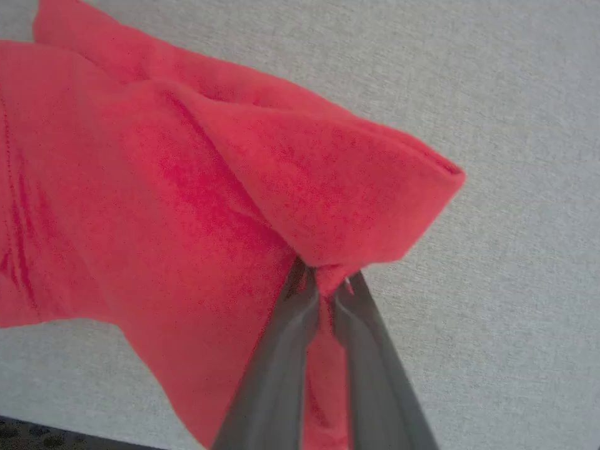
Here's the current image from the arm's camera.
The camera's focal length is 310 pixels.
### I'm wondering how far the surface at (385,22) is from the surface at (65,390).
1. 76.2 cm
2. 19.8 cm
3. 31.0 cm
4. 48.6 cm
3

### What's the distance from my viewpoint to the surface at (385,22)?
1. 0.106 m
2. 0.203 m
2

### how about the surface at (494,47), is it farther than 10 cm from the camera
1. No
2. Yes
2

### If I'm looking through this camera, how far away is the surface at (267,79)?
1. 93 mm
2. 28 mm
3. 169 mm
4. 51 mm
3

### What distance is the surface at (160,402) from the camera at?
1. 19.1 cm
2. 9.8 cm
1

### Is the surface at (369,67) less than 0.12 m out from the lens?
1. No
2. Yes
1

